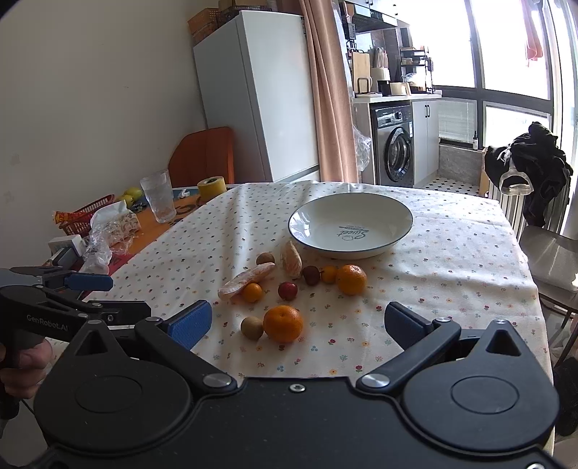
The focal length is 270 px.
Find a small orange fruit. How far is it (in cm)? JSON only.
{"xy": [281, 321], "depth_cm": 27.2}
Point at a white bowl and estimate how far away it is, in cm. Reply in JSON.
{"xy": [352, 225], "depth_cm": 47.5}
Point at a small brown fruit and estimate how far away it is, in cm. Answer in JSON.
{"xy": [251, 326], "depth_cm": 28.9}
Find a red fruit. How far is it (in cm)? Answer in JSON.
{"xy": [288, 289], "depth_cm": 33.8}
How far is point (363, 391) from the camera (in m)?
0.054
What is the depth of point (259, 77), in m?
1.031
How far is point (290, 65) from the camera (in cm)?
111.5
